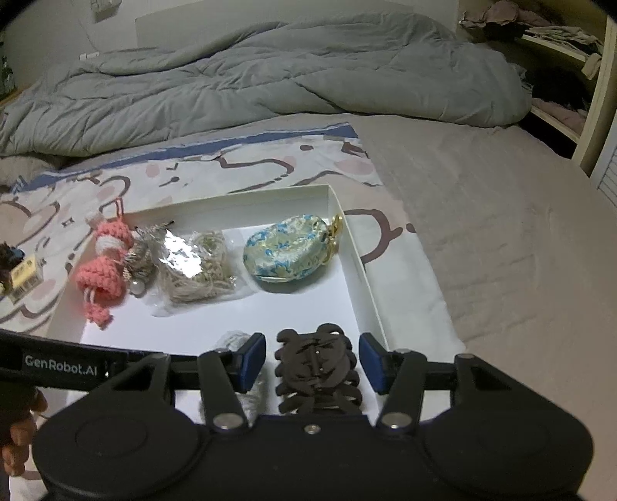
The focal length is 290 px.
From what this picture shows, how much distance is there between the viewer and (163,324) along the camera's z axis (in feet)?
0.834

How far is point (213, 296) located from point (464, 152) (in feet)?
1.931

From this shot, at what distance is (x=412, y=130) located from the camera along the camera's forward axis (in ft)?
1.983

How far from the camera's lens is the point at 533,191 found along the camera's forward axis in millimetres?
448

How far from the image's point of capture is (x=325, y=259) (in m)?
0.300

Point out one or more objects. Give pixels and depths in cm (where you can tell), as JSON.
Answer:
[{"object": "patterned sheet", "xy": [231, 170], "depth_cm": 44.4}, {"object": "white box", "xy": [357, 262], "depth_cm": 24.9}, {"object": "dark hair clip", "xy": [317, 380]}]

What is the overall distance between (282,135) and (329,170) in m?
0.191

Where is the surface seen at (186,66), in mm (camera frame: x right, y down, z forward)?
(-431, -675, 713)

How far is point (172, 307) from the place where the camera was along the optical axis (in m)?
0.267

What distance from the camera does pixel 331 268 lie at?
303 mm

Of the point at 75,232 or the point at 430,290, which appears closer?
the point at 430,290

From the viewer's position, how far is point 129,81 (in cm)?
63.0

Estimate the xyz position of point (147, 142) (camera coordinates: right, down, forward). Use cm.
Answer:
(-43.4, -32.4, 59.8)

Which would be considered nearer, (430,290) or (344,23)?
(430,290)

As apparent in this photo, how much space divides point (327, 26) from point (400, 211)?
840 millimetres

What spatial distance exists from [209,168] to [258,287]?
285 mm

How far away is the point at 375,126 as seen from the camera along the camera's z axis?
597 mm

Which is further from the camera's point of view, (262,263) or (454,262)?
(454,262)
